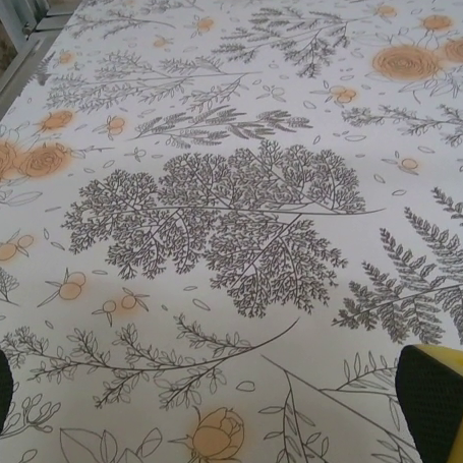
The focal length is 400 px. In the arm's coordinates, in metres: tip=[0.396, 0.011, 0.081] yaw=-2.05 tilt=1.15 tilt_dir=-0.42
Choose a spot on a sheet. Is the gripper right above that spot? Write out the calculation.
Sheet: pixel (244, 188)
Spot straight below the gripper: (225, 428)
Gap right in the image ≈ 0.016 m
Gap up in the image ≈ 0.114 m
Image right, in the arm's axes = (cos(yaw), sin(yaw)) = (cos(-2.05), sin(-2.05)) = (-0.461, -0.887)
Image up, in the arm's axes = (-sin(yaw), cos(yaw)) = (0.887, -0.461)
Move = gap right × image right + gap up × image up = 0.016 × (-0.461, -0.887) + 0.114 × (0.887, -0.461) = (0.094, -0.067) m
New position = tip + move = (0.396, 0.011) + (0.094, -0.067) = (0.490, -0.056) m
Length of the move = √(0.094² + (-0.067)²) = 0.115 m
Lined up (within 0.02 m)? 0.115 ≥ 0.02, so no
